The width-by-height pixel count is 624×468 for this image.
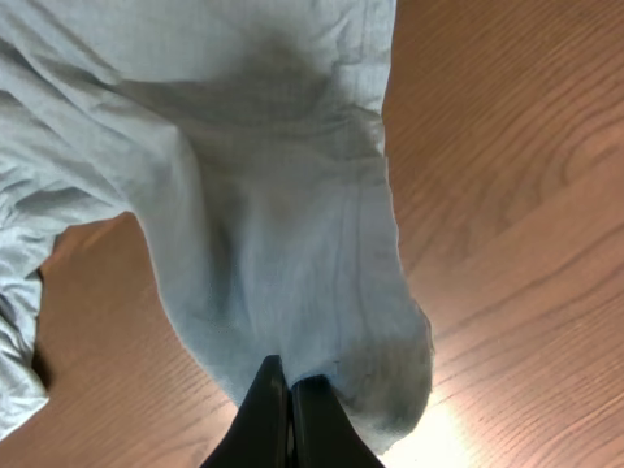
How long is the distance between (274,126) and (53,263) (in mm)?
196

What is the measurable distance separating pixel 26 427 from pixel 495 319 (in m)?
0.385

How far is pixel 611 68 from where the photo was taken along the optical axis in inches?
11.91

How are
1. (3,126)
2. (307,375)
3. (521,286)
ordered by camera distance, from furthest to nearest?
(521,286) > (3,126) > (307,375)

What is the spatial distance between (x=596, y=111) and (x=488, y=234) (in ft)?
0.369

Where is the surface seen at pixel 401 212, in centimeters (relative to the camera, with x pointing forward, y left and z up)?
(31.3, -6.4, 1.6)

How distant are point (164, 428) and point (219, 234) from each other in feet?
0.573

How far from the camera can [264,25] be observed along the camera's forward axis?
27.7 centimetres

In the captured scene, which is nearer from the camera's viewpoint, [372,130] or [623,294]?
[372,130]

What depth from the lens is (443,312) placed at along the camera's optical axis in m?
0.328

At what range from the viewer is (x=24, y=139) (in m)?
0.283

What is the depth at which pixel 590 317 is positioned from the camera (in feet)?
1.097

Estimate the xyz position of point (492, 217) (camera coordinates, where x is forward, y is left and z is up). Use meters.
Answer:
(0.317, -0.131, 0.012)

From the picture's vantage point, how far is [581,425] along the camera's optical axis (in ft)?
1.150

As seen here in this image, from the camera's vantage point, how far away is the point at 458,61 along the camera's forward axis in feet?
0.972

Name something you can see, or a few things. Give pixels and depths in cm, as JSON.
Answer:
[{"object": "clothes", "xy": [252, 195], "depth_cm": 28.2}]

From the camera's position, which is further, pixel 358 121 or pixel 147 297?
pixel 147 297

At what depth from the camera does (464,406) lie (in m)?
0.343
